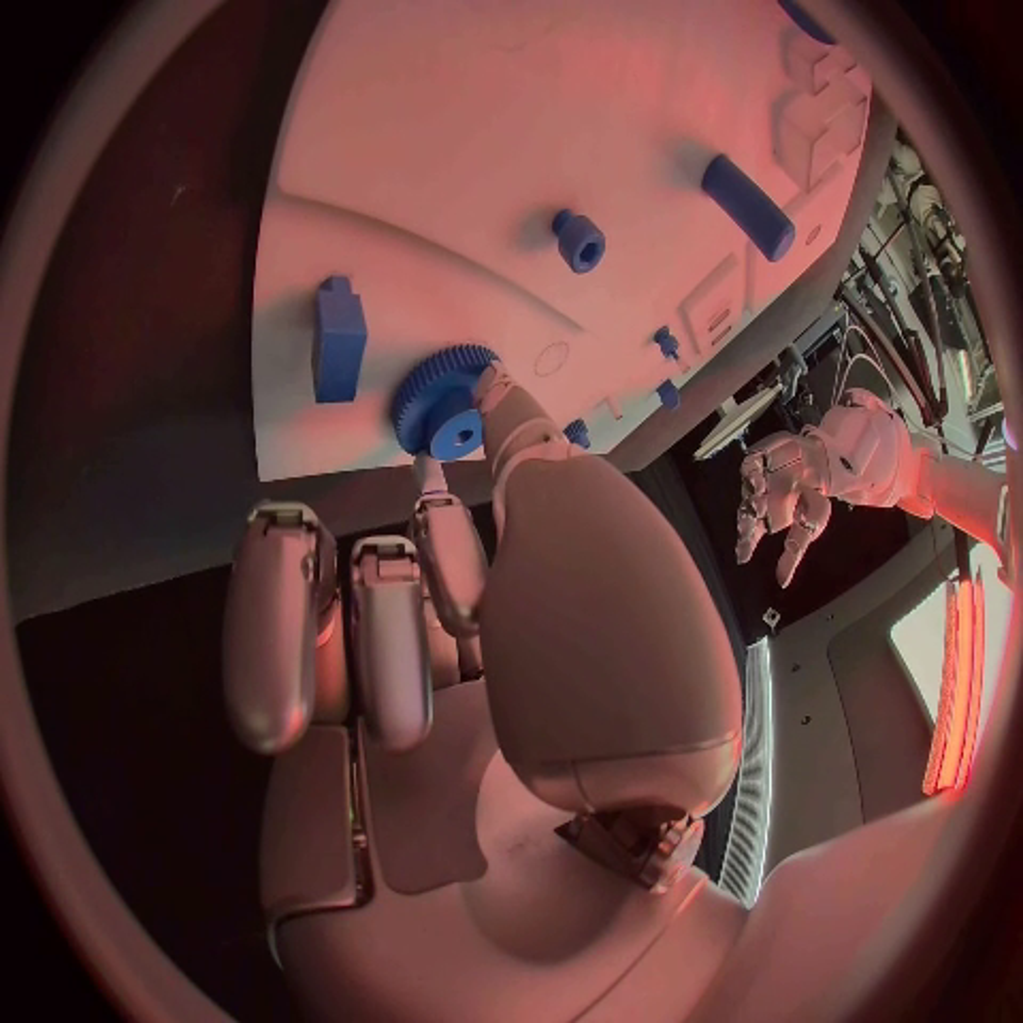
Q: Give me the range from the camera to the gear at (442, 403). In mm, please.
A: Approximately 120 mm
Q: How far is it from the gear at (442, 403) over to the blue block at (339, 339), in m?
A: Approximately 0.06 m
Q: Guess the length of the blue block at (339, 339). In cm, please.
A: Approximately 3 cm
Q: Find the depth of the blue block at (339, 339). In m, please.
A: Approximately 0.06 m
